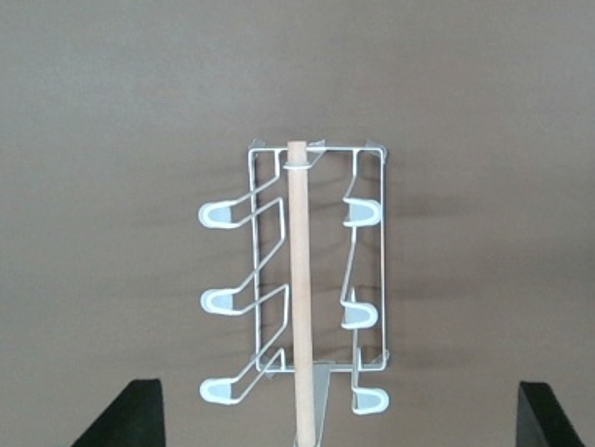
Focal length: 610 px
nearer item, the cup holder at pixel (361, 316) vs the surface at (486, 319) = cup holder at pixel (361, 316)
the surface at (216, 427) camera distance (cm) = 67
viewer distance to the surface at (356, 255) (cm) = 61
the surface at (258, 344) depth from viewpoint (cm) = 64
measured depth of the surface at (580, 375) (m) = 0.61
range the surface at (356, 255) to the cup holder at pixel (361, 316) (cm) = 16
